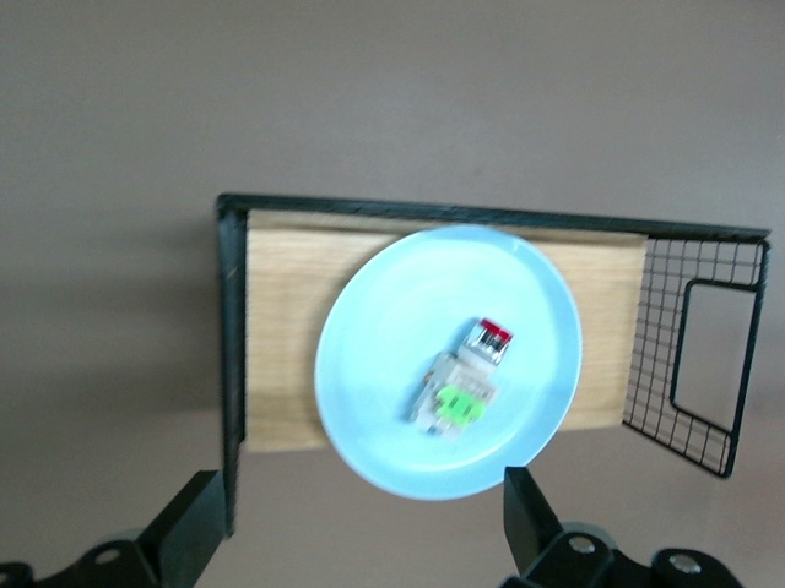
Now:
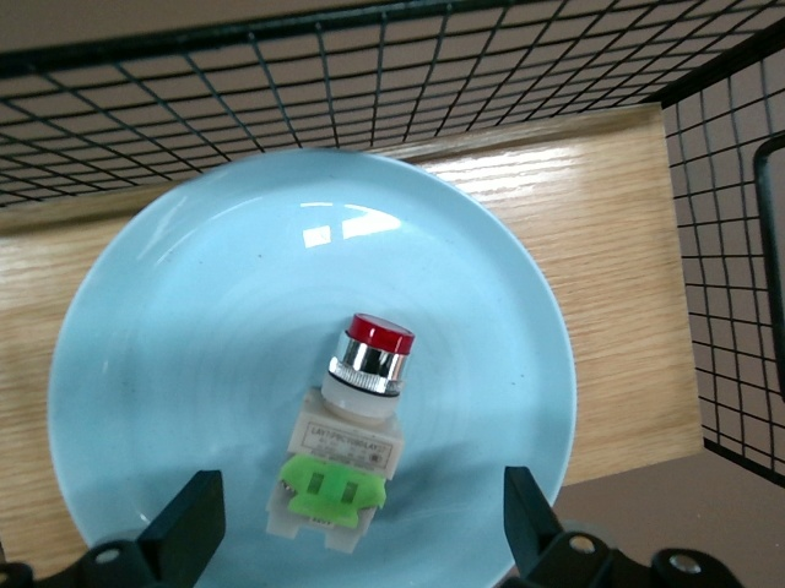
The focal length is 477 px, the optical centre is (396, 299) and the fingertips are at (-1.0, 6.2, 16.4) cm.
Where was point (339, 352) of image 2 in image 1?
[472, 336]
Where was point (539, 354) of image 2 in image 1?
[560, 357]
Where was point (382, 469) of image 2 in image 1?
[485, 401]
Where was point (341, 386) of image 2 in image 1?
[475, 355]
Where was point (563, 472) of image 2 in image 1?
[560, 421]
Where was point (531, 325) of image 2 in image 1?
[561, 340]
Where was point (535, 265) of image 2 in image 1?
[575, 309]
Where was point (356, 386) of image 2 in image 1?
[481, 356]
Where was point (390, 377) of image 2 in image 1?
[499, 355]
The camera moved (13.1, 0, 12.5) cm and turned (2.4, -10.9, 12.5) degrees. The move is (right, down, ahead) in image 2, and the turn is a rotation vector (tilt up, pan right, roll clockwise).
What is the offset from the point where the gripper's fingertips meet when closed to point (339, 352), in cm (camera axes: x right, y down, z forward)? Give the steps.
In image 1: (472, 336)
Lens distortion: small
Corrected for the turn = (472, 336) rotated by (-2.4, 10.9, -12.5) degrees = (578, 330)
Parallax in x = 578 - 339 = 239 px
Pixels from centre = 578 - 396 = 182 px
Depth = (focal length · move right - pixels from centre · move ahead) / parallax = (477 · 13.1 - 182 · 12.5) / 239 = (6248.7 - 2275) / 239 = 3973.7 / 239 = 16.6 cm
Right of the camera = (x - centre x) · depth / focal length = (339 - 396) · 16.6 / 477 = -2.0 cm
Down from the camera = (y - centre y) · depth / focal length = (352 - 299) · 16.6 / 477 = 1.8 cm
From the fingertips = (right, down, depth) - fingertips = (-2.0, 1.8, 16.6) - (-1.0, 6.2, 16.4) = (-1.0, -4.4, 0.2) cm
Between the fingers? no
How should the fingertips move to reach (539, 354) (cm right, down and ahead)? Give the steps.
In image 1: (560, 357)
Lens distortion: small
Corrected for the turn = (560, 357) rotated by (-2.4, 10.9, -12.5) degrees = (683, 333)
Parallax in x = 683 - 539 = 144 px
Pixels from centre = 683 - 396 = 287 px
Depth = (focal length · move right - pixels from centre · move ahead) / parallax = (477 · 13.1 - 287 · 12.5) / 144 = (6248.7 - 3587.5) / 144 = 2661.2 / 144 = 18.5 cm
Right of the camera = (x - centre x) · depth / focal length = (539 - 396) · 18.5 / 477 = 5.5 cm
Down from the camera = (y - centre y) · depth / focal length = (354 - 299) · 18.5 / 477 = 2.1 cm
From the fingertips = (right, down, depth) - fingertips = (5.5, 2.1, 18.5) - (-1.0, 6.2, 16.4) = (6.5, -4.1, 2.1) cm
Between the fingers? no
